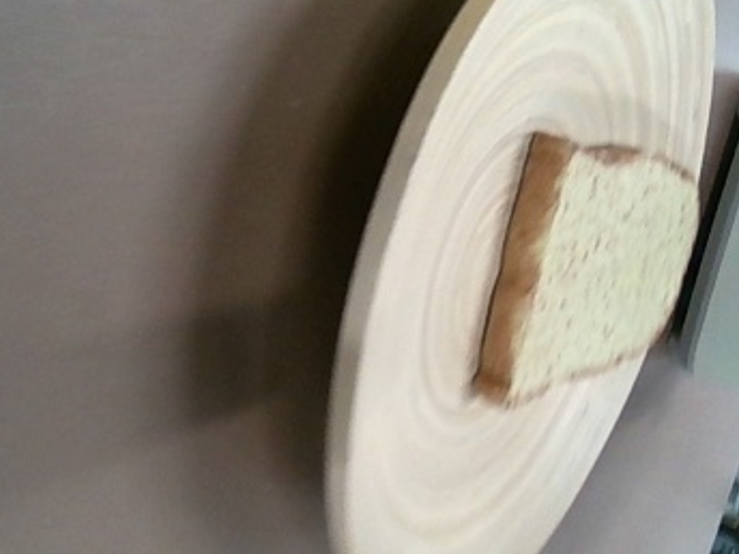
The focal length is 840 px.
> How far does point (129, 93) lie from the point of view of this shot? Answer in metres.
About 0.194 m
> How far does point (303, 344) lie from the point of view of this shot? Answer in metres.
About 0.277 m
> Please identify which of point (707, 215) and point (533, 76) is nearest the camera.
Point (533, 76)
